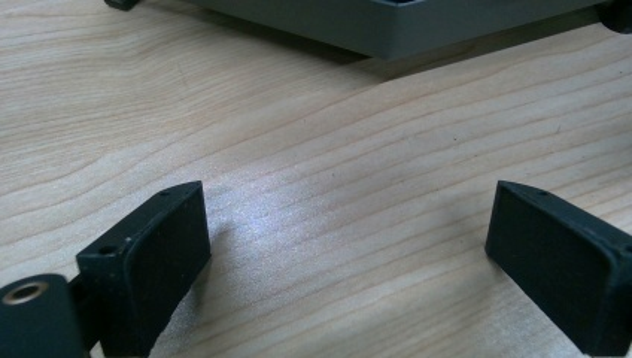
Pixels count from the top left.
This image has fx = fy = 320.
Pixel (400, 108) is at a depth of 5.1 inches.
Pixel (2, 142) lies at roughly 4.3 inches from the camera.
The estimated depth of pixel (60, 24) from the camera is 5.1 inches.
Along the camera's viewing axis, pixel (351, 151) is 4.7 inches out.
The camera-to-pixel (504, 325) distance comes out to 4.0 inches.
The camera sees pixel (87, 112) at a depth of 4.6 inches.
